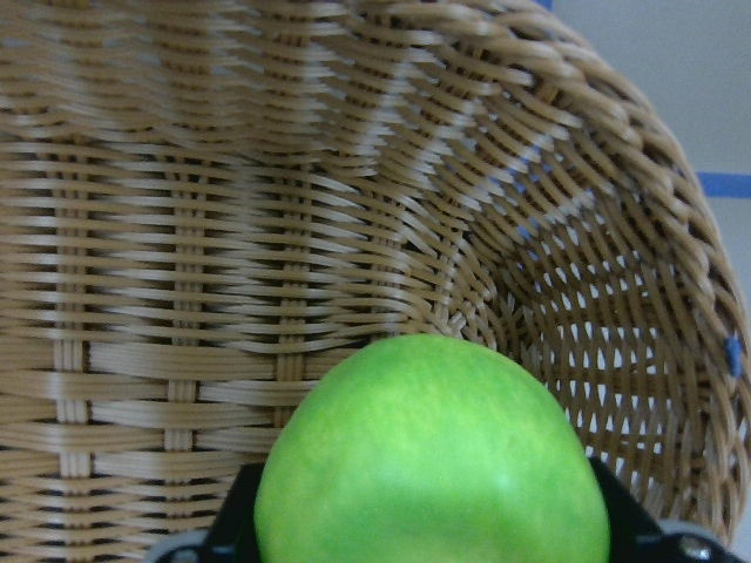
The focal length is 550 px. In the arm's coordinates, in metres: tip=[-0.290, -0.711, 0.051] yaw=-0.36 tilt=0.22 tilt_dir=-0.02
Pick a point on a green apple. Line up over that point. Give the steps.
Green apple: at (428, 458)
Spot straight below the gripper: (390, 440)
Error right in the picture: about -0.010 m (measured parallel to the ground, though from here the point appears right of the landing spot)
Error up in the picture: about 0.023 m (measured parallel to the ground, though from here the point appears below the landing spot)
Picture right, in the arm's axes = (cos(yaw), sin(yaw)) = (cos(-0.36), sin(-0.36)) = (0.936, -0.352)
Picture up, in the arm's axes = (-sin(yaw), cos(yaw)) = (0.352, 0.936)
Move = error right * picture right + error up * picture up = -0.010 * (0.936, -0.352) + 0.023 * (0.352, 0.936) = (-0.001, 0.025) m
New position = tip + move = (-0.290, -0.711) + (-0.001, 0.025) = (-0.291, -0.686) m
Length of the move = sqrt((-0.001)^2 + 0.025^2) = 0.025 m
Lined up to begin with (within 0.02 m)? 0.025 >= 0.02, so no
